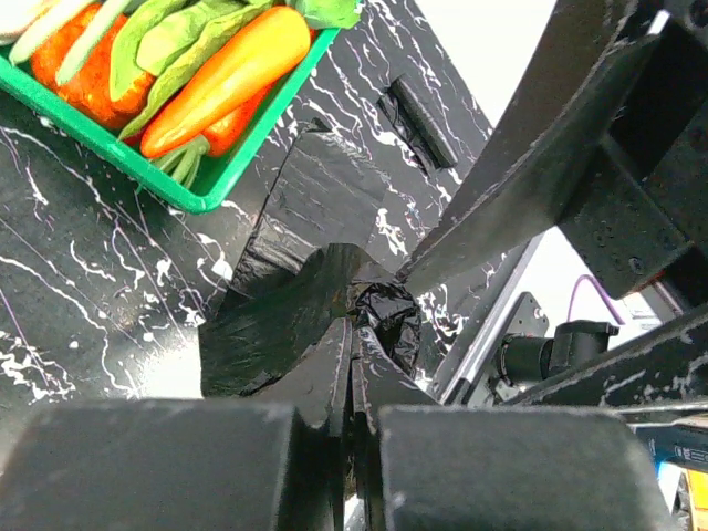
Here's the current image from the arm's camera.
Depth estimate for the spot at pixel 243,205, please. Answer: About 39.0 centimetres.
What is the true 3D distance from the spot at pixel 540,224 to the spot at pixel 439,279? Answer: About 4.3 centimetres.
Of the two, the spot at pixel 97,190 and the spot at pixel 439,279, which one is farther back? Answer: The spot at pixel 97,190.
Along the viewing direction, how far away is the spot at pixel 622,23? Answer: About 9.3 centimetres.
Which has more distance from the camera: the spot at pixel 491,210 or the spot at pixel 360,154? Answer: The spot at pixel 360,154.
